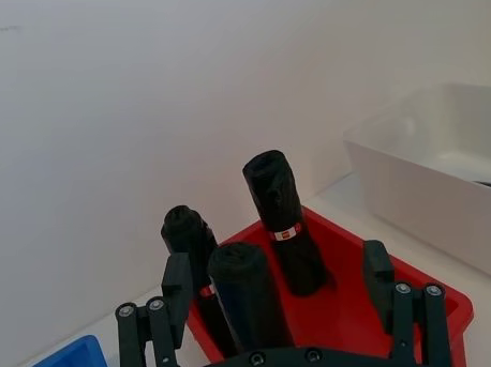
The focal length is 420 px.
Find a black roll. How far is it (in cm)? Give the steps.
Location: (268, 173)
Opposite edges: (267, 230), (302, 217)
Size in pixels = √((302 - 267)² + (230 - 217)²) = 37 px
True size ≈ 3.7 cm
Distance = focal length · true size / size in pixels = 420 · 3.7 / 37 = 42.0 cm
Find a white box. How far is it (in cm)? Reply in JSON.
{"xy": [448, 136], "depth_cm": 61.7}
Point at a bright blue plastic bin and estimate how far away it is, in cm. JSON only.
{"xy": [79, 364], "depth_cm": 38.2}
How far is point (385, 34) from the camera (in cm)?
65.3
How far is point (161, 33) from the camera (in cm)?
48.9
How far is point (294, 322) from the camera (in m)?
0.431
